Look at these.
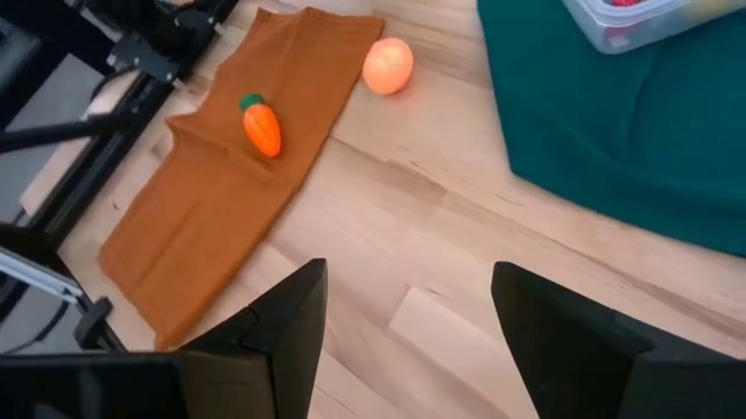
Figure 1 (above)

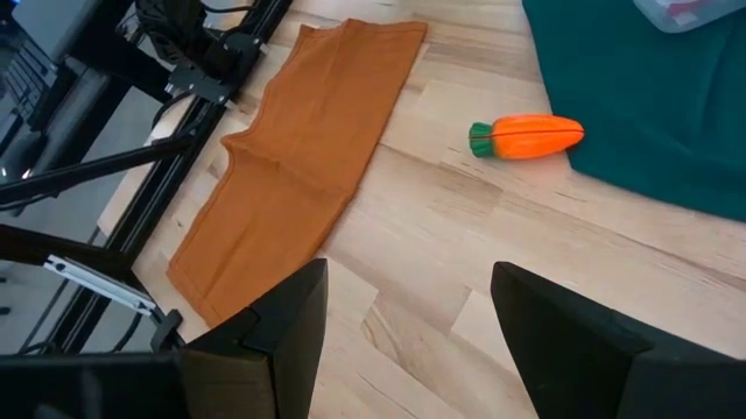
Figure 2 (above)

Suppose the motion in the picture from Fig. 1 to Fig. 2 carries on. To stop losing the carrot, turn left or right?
Right

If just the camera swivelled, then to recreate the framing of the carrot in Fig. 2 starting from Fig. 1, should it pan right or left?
Left

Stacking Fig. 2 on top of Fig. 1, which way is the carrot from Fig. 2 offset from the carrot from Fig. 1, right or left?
Right

